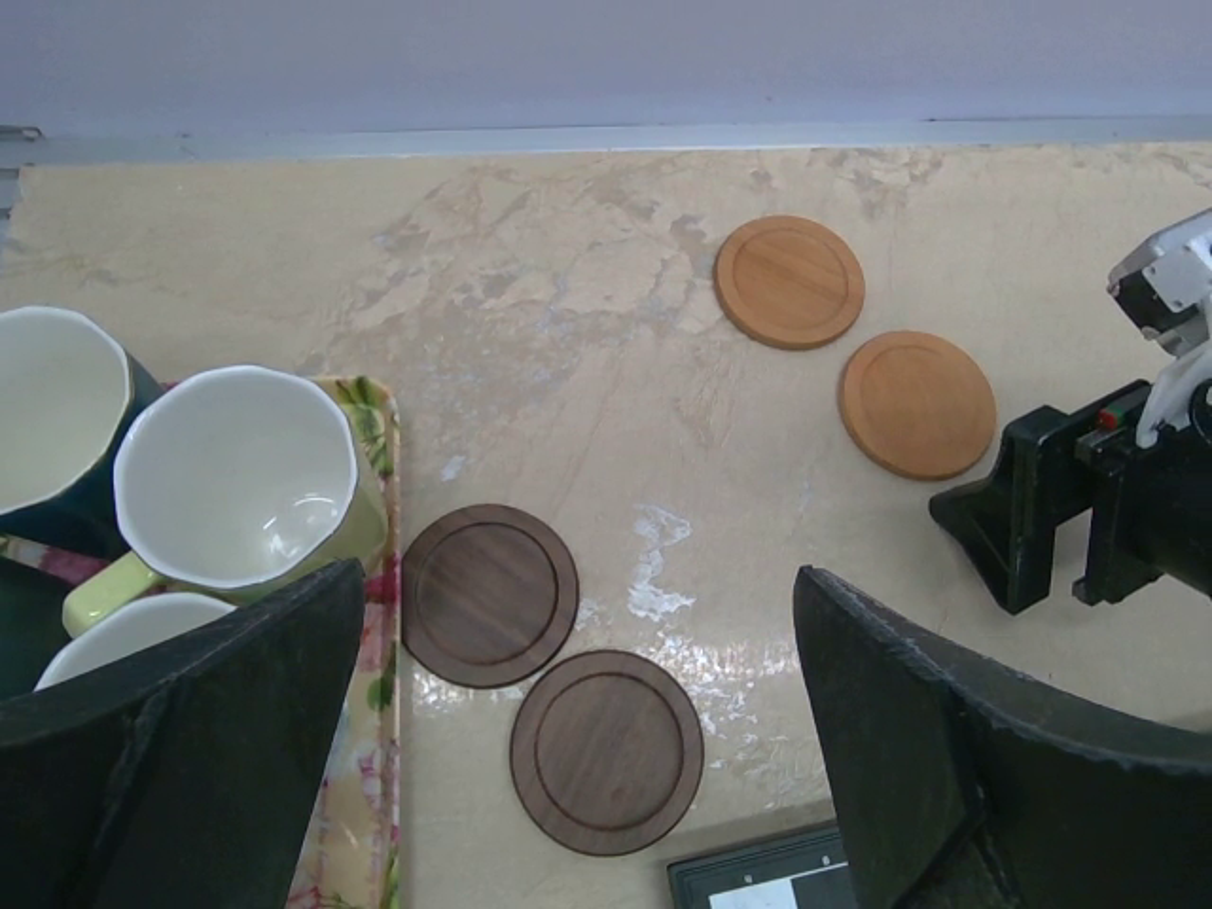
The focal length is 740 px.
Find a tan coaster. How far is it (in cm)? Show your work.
Pixel: (788, 275)
Edge pixels: (716, 283), (862, 283)
Span in pixels = 862 - 716 = 146 px
Real span ~ 8.8 cm
Depth = focal length * real span / span in pixels = 740 * 8.8 / 146 = 44.6 cm
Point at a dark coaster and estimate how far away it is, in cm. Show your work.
Pixel: (608, 737)
Edge pixels: (607, 650), (607, 855)
Span in pixels = 855 - 650 = 205 px
Real span ~ 8.9 cm
Depth = focal length * real span / span in pixels = 740 * 8.9 / 205 = 32.1 cm
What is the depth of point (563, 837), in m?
0.326
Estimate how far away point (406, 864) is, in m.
0.323
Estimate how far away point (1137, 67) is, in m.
0.495
